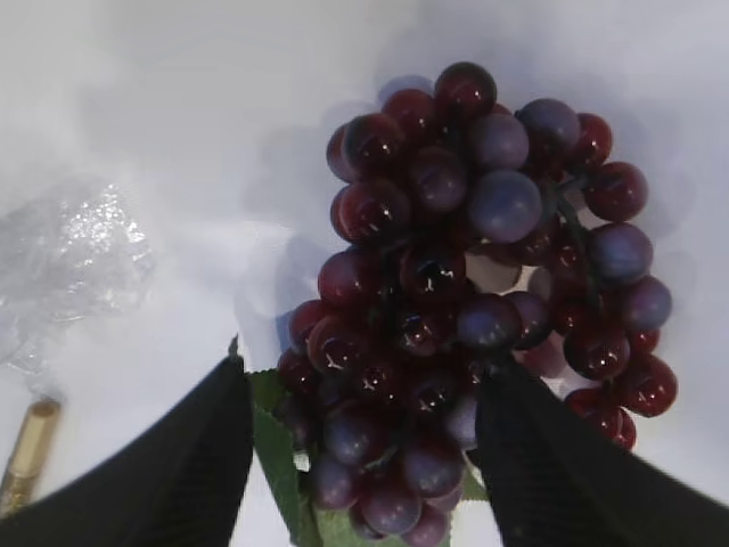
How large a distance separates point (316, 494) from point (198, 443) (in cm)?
10.6

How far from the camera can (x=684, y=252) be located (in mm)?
189

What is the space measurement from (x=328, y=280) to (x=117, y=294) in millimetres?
110

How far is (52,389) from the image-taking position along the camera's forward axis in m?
0.243

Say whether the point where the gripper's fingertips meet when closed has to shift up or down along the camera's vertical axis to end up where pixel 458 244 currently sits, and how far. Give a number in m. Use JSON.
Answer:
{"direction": "up", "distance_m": 0.027}

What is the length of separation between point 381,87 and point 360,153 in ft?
0.173

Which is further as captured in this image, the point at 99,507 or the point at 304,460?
the point at 304,460

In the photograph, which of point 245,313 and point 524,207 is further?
point 245,313

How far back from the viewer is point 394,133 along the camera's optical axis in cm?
14.7

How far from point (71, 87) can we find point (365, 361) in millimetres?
146

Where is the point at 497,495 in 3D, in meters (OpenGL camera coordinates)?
(0.025, -0.046, -0.107)

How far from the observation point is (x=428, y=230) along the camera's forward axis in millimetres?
151

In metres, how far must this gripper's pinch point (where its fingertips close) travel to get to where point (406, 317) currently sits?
0.042

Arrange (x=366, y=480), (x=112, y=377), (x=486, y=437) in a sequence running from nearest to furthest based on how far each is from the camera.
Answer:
(x=486, y=437)
(x=366, y=480)
(x=112, y=377)

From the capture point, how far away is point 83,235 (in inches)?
8.65

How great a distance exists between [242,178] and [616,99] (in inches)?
5.08

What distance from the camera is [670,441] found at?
0.209 meters

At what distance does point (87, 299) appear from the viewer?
22.8cm

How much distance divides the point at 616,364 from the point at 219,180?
147mm

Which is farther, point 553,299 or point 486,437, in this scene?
point 553,299

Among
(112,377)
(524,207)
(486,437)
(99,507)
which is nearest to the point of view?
(99,507)

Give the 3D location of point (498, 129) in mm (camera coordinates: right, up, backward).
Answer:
(35, 32, -147)

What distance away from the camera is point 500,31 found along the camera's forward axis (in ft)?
0.583

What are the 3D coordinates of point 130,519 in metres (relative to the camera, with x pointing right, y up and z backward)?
(-0.027, -0.030, -0.064)

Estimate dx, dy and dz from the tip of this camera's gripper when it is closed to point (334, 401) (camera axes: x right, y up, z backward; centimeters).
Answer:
(-0.9, -2.3, -5.8)

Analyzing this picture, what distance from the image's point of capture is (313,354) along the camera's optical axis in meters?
0.155

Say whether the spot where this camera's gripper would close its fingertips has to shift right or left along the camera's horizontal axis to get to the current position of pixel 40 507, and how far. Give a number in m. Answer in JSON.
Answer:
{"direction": "left", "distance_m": 0.037}
